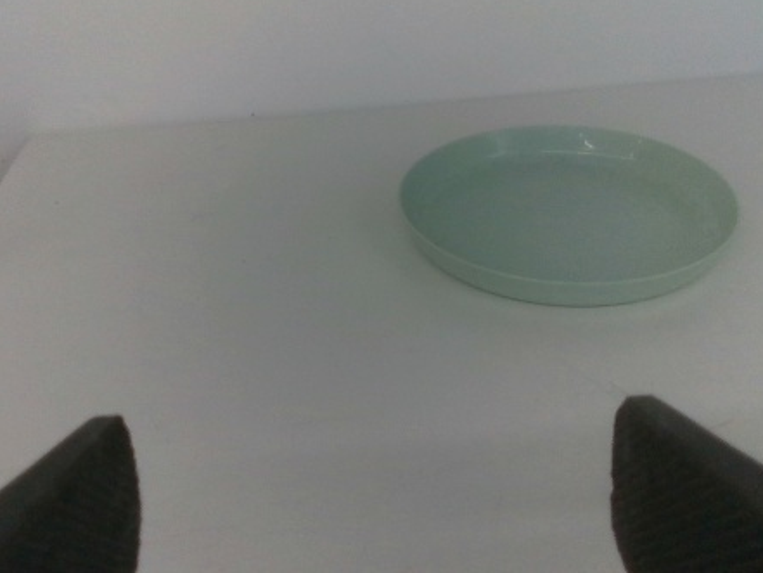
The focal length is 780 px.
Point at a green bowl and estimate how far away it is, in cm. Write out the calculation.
Location: (573, 217)
Endpoints: (405, 216), (736, 216)
Apparent size = 736 - 405 = 331 px
Physical size ~ 18.3 cm
Distance from the camera = focal length * physical size / apparent size = 780 * 18.3 / 331 = 43.1 cm
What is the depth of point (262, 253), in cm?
45.5
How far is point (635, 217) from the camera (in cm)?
46.0
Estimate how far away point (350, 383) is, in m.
0.355
